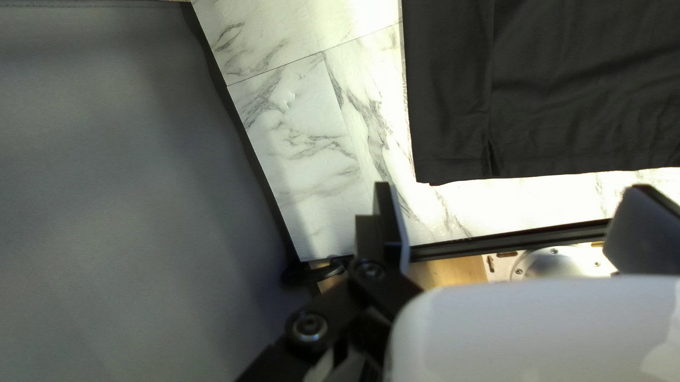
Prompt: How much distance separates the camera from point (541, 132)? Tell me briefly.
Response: 0.472 m.

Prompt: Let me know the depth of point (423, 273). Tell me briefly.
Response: Point (423, 273) sits about 0.603 m away.

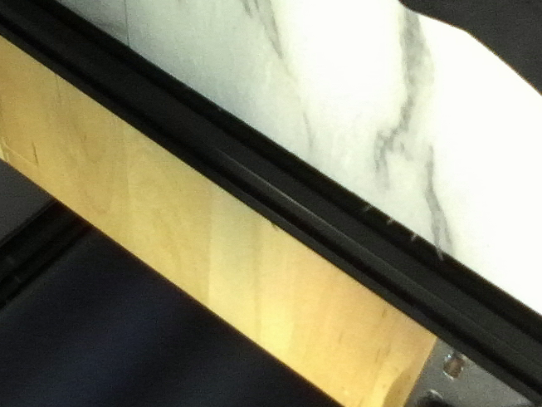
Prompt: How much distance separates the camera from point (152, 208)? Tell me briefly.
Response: 0.403 m.

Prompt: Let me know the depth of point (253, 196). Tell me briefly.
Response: Point (253, 196) sits about 0.301 m away.

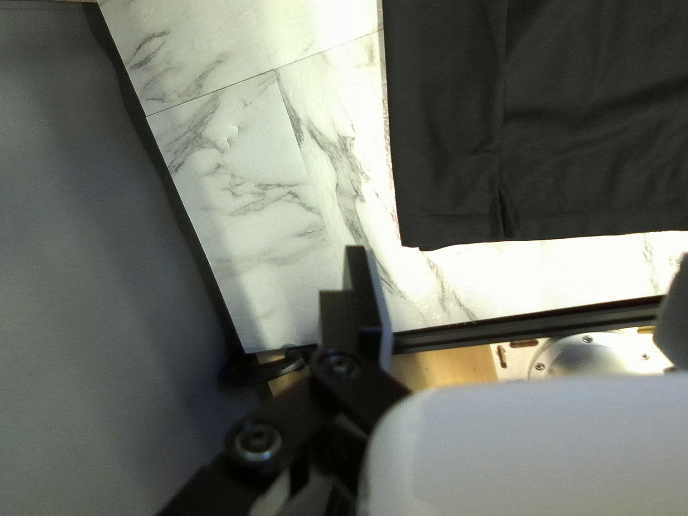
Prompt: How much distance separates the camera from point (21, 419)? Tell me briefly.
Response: 0.390 m.

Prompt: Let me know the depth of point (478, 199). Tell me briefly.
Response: Point (478, 199) sits about 0.512 m away.

